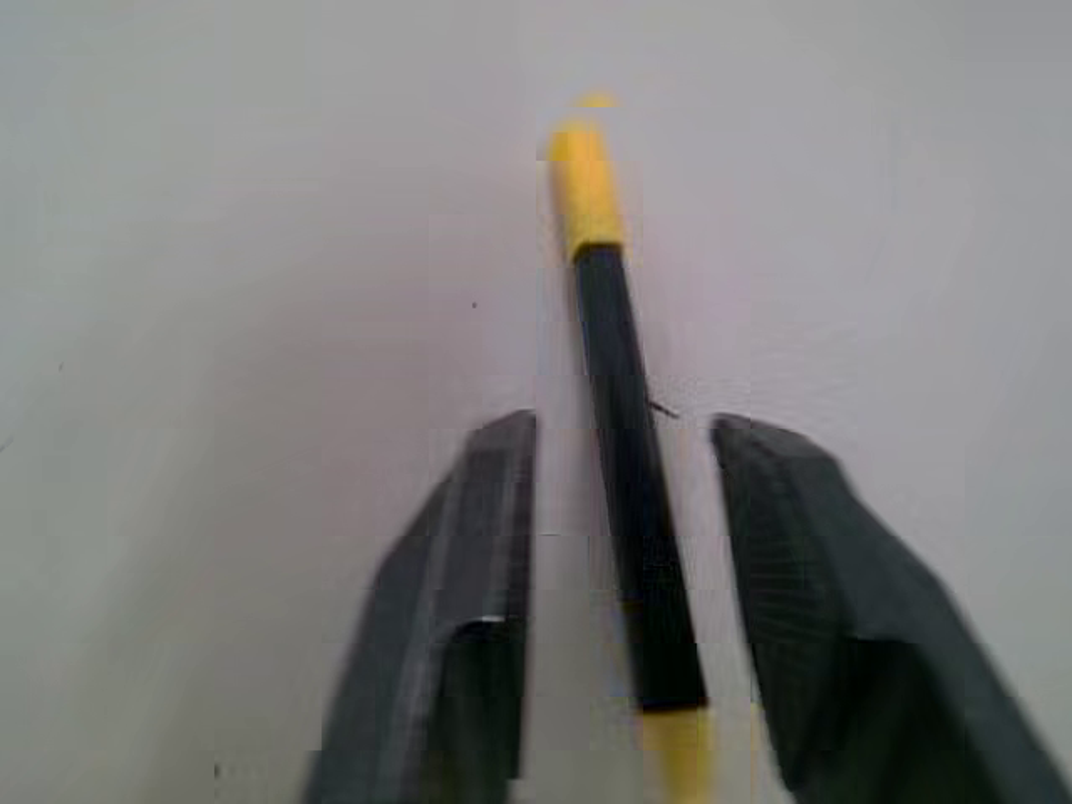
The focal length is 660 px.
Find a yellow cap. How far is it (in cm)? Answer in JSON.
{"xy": [582, 185], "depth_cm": 13.7}
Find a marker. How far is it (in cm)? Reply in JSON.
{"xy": [627, 503], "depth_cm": 10.5}
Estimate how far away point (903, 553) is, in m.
0.066
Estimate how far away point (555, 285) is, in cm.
13.6
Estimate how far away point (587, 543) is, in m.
0.115
